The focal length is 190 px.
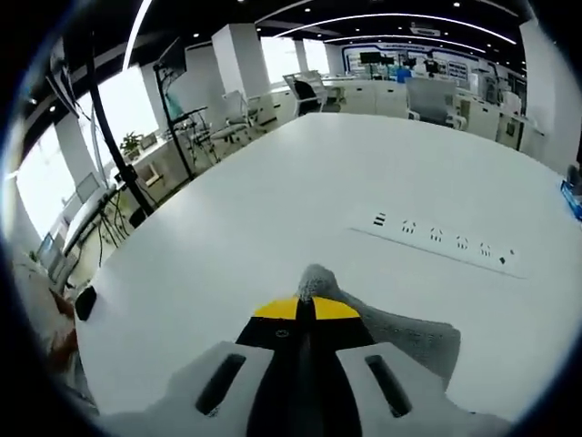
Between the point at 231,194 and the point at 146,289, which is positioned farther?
the point at 231,194

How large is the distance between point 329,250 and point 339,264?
2.4 cm

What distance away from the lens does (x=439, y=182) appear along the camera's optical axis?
28.9cm

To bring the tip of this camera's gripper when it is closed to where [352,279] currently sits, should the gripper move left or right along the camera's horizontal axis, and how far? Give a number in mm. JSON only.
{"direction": "right", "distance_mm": 44}

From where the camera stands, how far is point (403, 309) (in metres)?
0.155

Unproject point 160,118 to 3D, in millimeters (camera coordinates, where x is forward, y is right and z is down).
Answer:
(3008, -3084, -2062)

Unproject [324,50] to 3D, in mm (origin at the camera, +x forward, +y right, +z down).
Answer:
(4843, 789, -5574)

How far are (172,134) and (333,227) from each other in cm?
167.1

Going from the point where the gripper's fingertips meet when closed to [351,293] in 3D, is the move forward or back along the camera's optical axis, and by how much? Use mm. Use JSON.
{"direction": "forward", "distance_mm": 54}

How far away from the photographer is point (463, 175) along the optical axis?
29.3 centimetres

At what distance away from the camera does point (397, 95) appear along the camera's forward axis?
1.698 metres

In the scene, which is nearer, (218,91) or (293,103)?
(293,103)

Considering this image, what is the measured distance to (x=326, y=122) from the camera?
65.3cm

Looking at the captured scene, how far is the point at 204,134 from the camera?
8.934 ft

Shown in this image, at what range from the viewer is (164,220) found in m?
0.359

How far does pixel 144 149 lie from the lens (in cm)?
185.2

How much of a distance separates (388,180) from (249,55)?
4.379 meters

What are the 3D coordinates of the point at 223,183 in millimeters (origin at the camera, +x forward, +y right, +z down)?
(425, -183, -69)

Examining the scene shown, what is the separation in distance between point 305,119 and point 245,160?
0.375 metres

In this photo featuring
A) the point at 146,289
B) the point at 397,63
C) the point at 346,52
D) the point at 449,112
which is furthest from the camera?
the point at 346,52

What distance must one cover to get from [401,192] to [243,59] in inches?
169.02

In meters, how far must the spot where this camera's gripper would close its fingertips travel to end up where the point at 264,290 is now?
0.098

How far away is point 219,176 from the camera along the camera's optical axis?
46.3 cm

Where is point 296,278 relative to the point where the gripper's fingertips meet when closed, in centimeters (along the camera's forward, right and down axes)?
(8.2, -1.7, 1.8)

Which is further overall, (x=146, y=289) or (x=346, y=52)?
(x=346, y=52)

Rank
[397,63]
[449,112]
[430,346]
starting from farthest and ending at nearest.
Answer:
[397,63], [449,112], [430,346]

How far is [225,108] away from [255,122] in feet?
2.551
